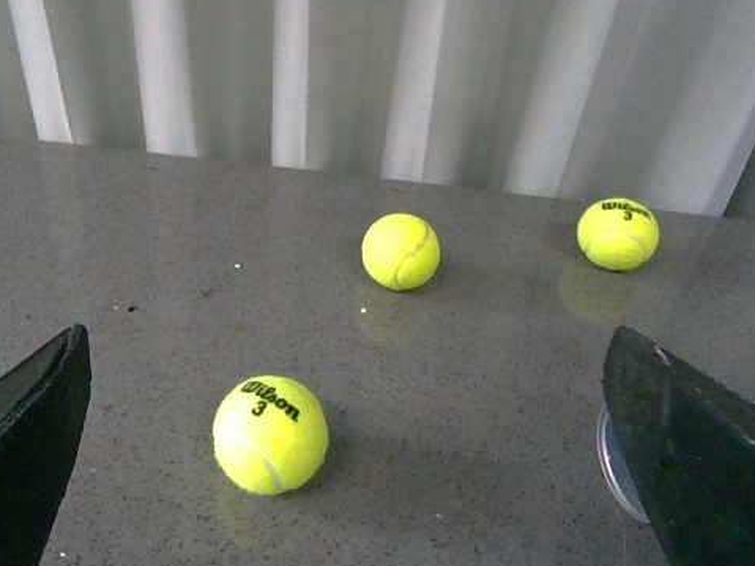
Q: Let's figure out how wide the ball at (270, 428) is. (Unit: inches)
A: approximately 2.6 inches
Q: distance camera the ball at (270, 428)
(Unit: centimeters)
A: approximately 34.8 centimeters
